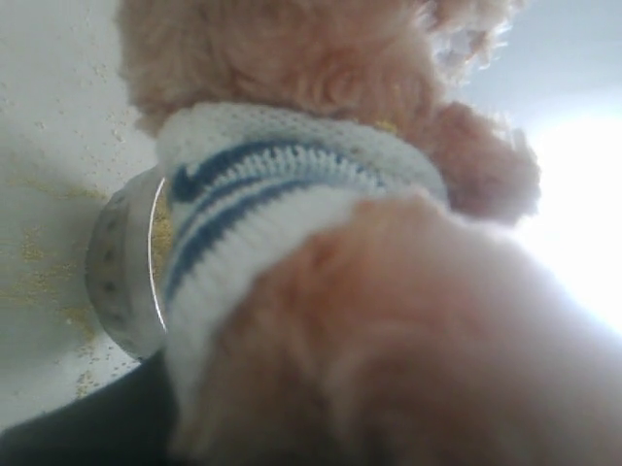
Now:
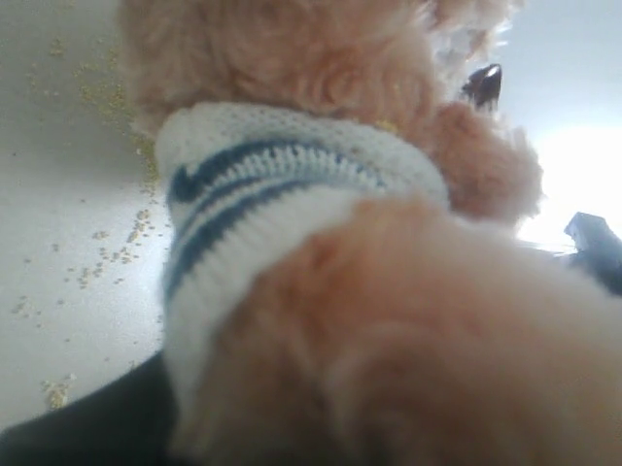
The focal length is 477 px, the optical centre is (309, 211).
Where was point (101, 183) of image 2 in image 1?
[33, 367]
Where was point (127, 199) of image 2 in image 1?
[64, 370]
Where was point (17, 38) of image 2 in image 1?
out of view
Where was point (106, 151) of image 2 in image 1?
[33, 337]
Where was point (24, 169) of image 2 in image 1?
out of view
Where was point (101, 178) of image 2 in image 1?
[32, 363]
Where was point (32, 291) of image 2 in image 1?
out of view
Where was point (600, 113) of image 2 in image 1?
[549, 126]
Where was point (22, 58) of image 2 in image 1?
out of view
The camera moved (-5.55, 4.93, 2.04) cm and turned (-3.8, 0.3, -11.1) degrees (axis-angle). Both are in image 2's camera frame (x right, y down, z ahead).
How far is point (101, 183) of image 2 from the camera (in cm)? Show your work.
Match in image 1: (33, 367)
Lens distortion: small
Corrected for the turn = (33, 367) rotated by (3.8, -0.3, 11.1) degrees = (12, 278)
Parallax in y = 278 − 183 = 95 px
Pixels from centre = 278 − 211 = 67 px
Depth = (focal length × move down − pixels from centre × move ahead) / parallax = (477 × 4.93 − 67 × 2.04) / 95 = (2351.61 − 136.68) / 95 = 2214.93 / 95 = 23.3 cm
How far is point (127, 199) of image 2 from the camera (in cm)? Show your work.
Match in image 1: (64, 370)
Lens distortion: small
Corrected for the turn = (64, 370) rotated by (3.8, -0.3, 11.1) degrees = (42, 287)
Parallax in y = 287 − 199 = 88 px
Pixels from centre = 287 − 211 = 76 px
Depth = (focal length × move down − pixels from centre × move ahead) / parallax = (477 × 4.93 − 76 × 2.04) / 88 = (2351.61 − 155.04) / 88 = 2196.57 / 88 = 25.0 cm
